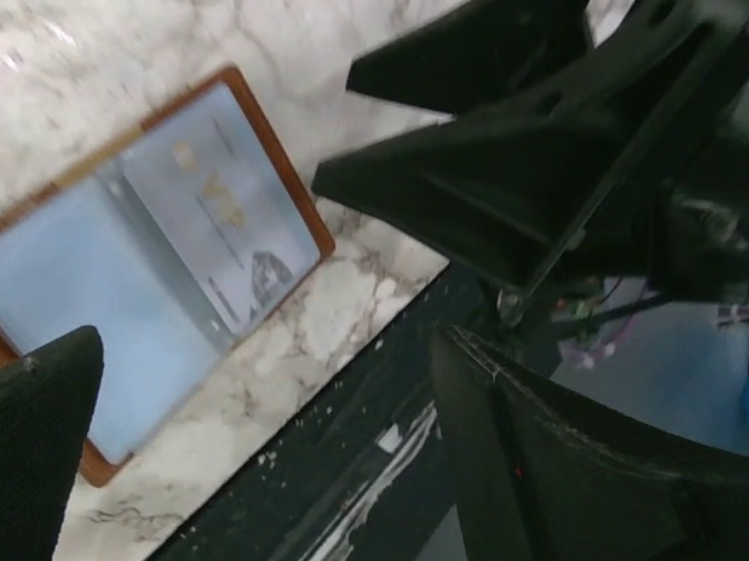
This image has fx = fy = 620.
<question>To put the pale VIP card located at (199, 172) dead centre, is aiming the camera a bit more to the left the correct fix?</question>
<answer>yes</answer>
<question>After spinning the image a half circle, would the pale VIP card located at (199, 172) lie right or left of centre?</question>
<answer>right</answer>
